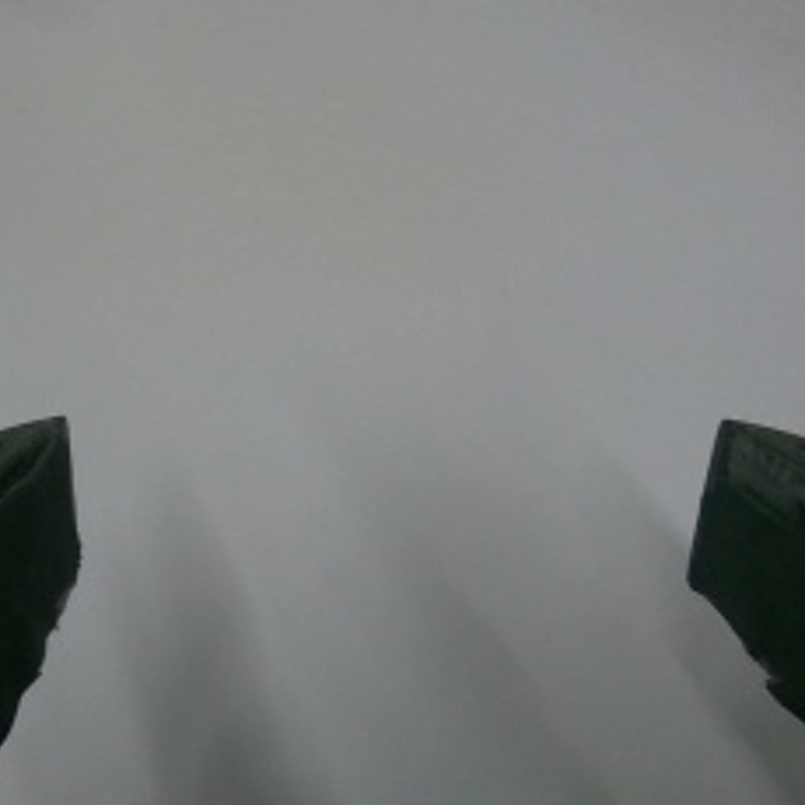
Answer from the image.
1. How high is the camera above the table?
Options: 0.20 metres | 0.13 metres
0.13 metres
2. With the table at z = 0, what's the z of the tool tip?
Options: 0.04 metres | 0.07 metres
0.04 metres
